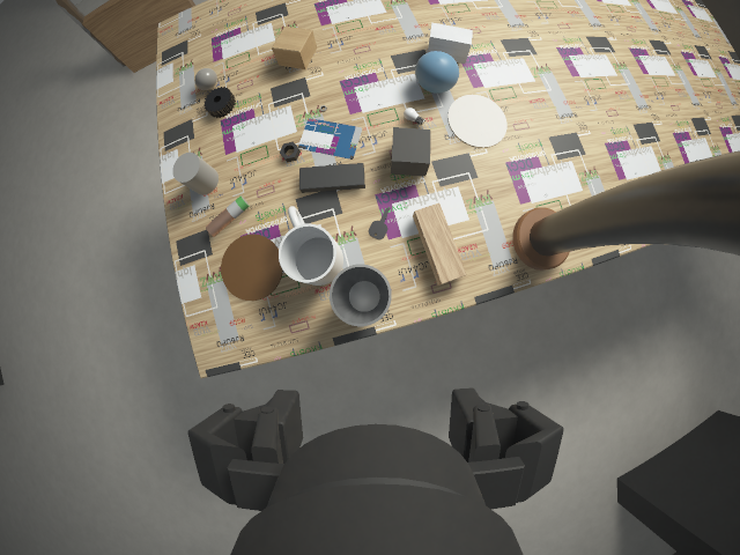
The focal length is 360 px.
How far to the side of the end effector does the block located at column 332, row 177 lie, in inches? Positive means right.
-2.3
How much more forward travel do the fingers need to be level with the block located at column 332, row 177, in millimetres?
364
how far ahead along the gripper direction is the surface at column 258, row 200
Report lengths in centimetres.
37.9
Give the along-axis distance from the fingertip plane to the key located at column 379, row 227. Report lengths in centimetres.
36.4
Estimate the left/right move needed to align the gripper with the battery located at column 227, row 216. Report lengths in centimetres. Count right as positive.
-21.0
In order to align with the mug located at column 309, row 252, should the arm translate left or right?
left
